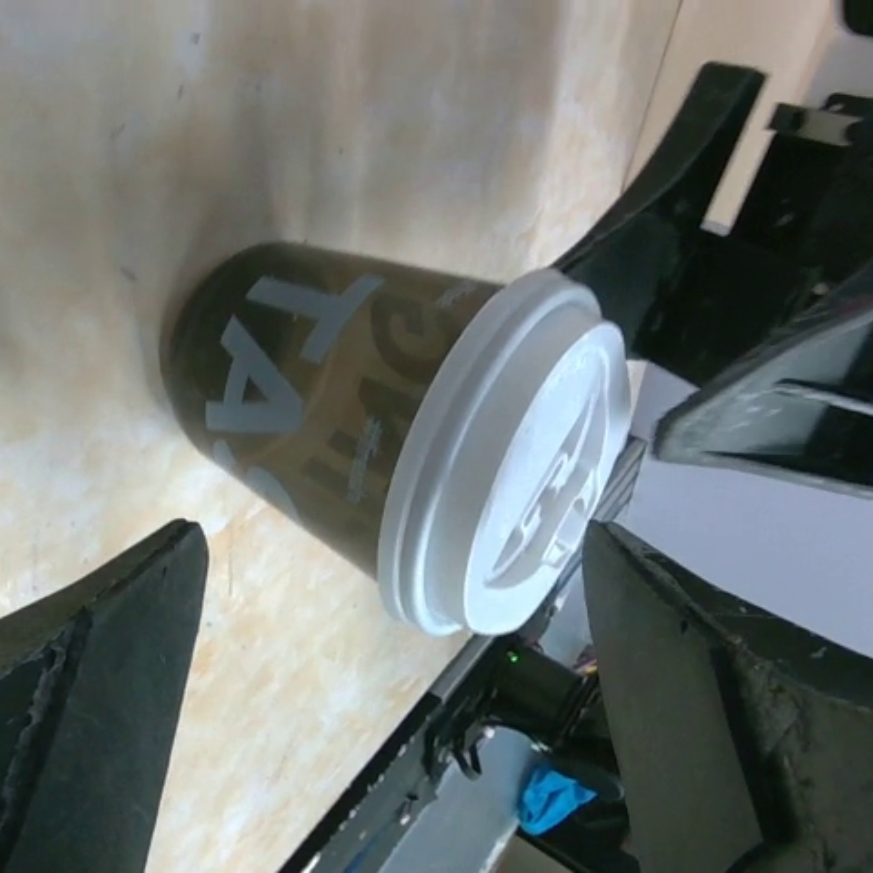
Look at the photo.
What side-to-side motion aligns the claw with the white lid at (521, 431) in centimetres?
2.6 cm right
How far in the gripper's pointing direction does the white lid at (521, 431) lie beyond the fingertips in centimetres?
2.1 cm
